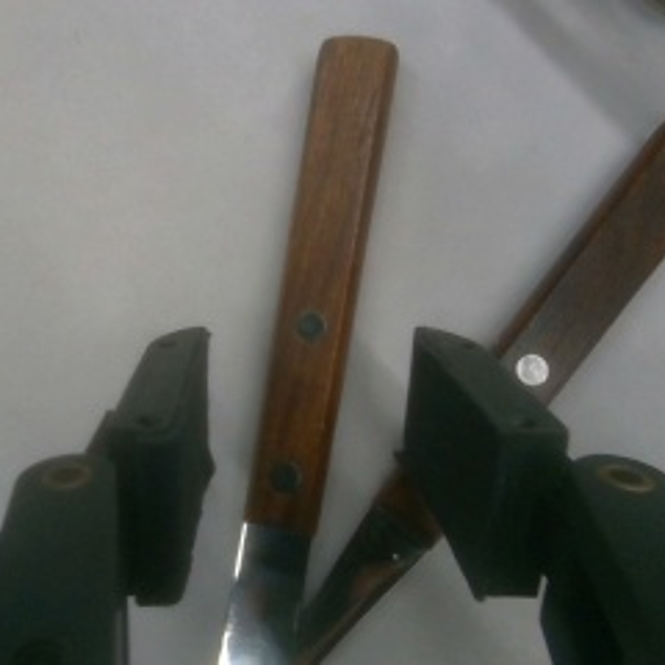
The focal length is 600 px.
Query: Let me know whether the brown handle at x=358, y=62 exceeds 3 centimetres in width.
Result: No
Query: What's the z-distance of the brown handle at x=358, y=62 from the camera? Roughly is fine. Reply in plain English.
Result: Depth: 12 centimetres.
